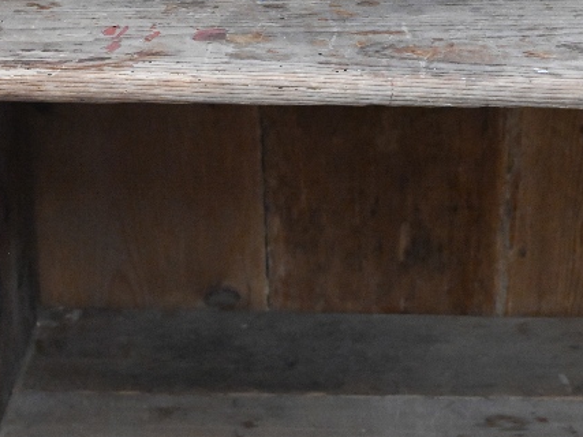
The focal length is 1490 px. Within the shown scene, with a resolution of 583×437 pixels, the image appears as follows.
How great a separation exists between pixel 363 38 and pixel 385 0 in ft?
0.26

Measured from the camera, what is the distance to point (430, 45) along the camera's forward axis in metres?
1.12

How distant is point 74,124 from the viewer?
1651mm

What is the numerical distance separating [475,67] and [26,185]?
0.73 metres

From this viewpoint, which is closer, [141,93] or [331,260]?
[141,93]

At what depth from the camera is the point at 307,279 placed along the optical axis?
1.71m

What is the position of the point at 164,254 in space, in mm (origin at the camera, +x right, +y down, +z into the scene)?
(-143, 40, 1713)

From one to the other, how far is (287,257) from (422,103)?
2.07ft

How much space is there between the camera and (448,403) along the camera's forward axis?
1.59m

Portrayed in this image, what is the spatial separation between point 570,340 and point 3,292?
24.4 inches

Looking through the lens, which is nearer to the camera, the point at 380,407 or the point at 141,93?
the point at 141,93

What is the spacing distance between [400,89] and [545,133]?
1.85ft

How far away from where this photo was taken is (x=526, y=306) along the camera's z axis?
1.70 m

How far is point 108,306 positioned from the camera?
1.75 meters

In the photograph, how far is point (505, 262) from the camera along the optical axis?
168 cm

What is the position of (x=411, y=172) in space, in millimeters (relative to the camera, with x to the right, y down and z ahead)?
(132, -50, 1643)

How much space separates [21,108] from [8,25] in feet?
1.53

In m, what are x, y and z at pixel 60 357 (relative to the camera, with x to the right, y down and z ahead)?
(-0.25, 0.15, 1.67)

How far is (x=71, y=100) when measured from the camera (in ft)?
3.58

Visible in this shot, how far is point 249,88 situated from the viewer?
1.09 meters

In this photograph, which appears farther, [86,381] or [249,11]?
[86,381]
